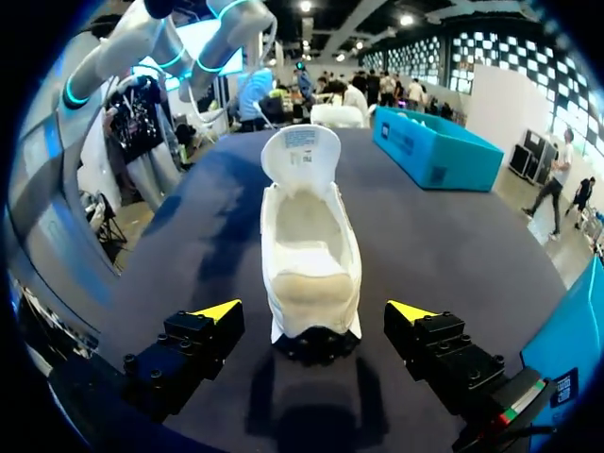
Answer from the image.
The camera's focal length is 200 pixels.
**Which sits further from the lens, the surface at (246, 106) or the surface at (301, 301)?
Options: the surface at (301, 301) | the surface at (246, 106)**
the surface at (246, 106)

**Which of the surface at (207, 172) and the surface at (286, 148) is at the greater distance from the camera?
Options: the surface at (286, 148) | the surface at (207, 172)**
the surface at (207, 172)

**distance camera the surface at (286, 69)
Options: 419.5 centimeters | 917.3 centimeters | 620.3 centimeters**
419.5 centimeters

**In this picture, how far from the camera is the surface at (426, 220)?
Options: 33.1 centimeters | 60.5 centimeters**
33.1 centimeters

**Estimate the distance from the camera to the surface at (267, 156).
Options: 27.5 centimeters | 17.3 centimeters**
17.3 centimeters

